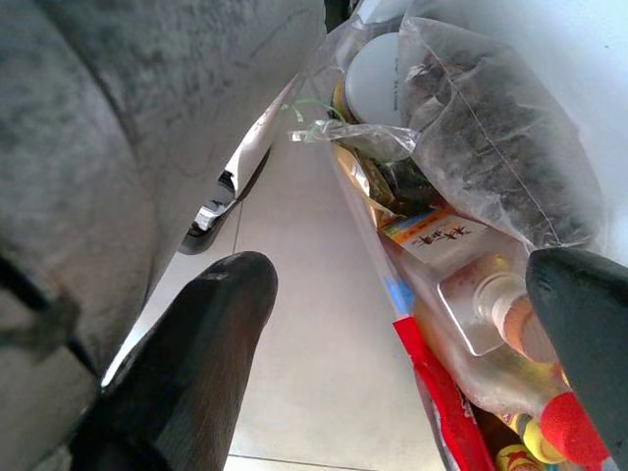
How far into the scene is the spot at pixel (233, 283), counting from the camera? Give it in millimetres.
~80 mm
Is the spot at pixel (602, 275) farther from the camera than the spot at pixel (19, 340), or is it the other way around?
the spot at pixel (602, 275)
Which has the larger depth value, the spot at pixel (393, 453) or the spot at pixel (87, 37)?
the spot at pixel (393, 453)
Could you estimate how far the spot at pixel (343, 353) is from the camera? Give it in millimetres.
~606 mm
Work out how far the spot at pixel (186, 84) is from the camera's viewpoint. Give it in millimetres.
~81 mm
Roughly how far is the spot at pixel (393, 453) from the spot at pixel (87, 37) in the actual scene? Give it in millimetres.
~696 mm
